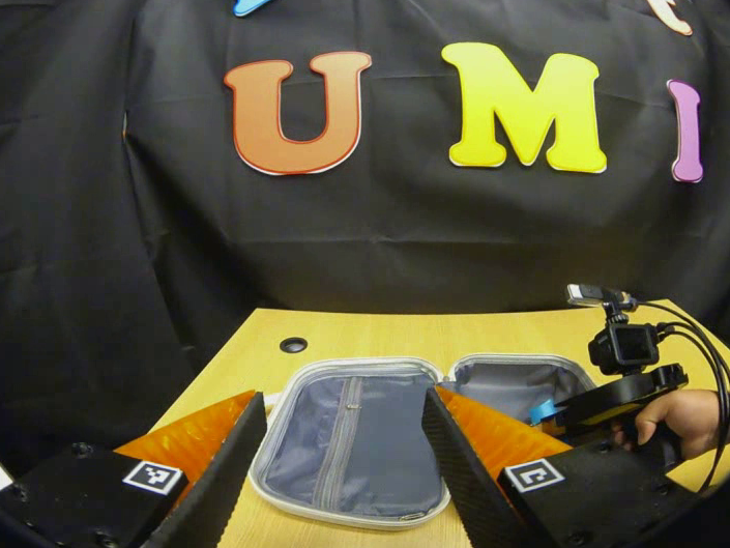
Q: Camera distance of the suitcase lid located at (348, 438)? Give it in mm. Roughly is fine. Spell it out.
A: Three hundred twenty millimetres.
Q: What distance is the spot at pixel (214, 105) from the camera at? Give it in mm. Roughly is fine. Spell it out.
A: Five hundred fifty-one millimetres.
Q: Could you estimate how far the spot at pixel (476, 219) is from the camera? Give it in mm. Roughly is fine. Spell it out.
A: Five hundred eighty-eight millimetres.
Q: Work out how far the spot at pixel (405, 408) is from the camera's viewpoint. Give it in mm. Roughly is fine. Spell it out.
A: Three hundred sixty-six millimetres.
